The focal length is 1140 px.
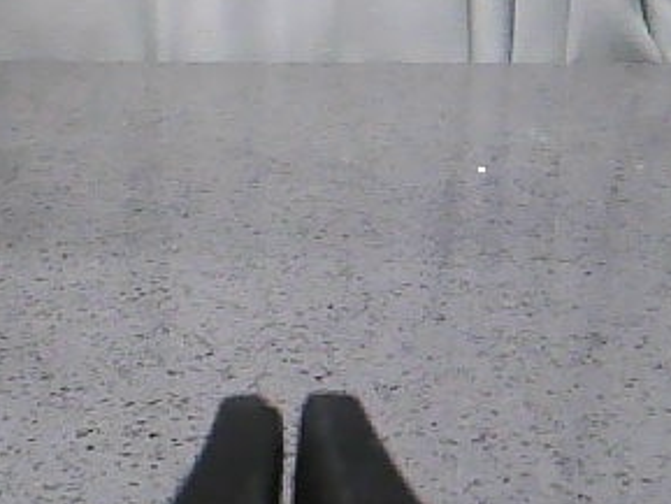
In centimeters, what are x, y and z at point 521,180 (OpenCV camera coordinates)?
(8.2, -3.2, 51.1)

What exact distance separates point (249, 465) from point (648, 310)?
1.043ft

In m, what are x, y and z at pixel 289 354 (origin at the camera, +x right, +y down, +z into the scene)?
(-0.015, 0.032, 0.364)

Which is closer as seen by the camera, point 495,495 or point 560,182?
point 495,495

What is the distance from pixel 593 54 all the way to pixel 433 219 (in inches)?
11.22

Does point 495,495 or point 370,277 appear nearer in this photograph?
point 495,495

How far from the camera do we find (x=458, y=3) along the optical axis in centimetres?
70.0

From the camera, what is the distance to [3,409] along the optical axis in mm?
332

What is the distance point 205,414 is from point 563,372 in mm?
109

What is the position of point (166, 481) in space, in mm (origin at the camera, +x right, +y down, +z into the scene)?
(-44, 59, 301)

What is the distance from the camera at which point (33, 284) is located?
40.9cm

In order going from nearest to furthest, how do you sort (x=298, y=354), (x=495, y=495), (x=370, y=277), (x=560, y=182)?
1. (x=495, y=495)
2. (x=298, y=354)
3. (x=370, y=277)
4. (x=560, y=182)

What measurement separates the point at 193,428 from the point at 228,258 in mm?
115

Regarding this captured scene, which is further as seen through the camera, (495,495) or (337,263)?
(337,263)

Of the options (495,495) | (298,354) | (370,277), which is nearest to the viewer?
(495,495)

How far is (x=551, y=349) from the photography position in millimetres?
369

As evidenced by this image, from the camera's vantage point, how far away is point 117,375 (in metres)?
0.350

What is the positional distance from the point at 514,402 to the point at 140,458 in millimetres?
108

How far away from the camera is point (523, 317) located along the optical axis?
15.30 inches

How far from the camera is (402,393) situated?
0.343m

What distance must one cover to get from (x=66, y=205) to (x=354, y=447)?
398 mm

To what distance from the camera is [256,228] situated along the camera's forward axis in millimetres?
459

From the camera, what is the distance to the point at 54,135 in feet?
1.856
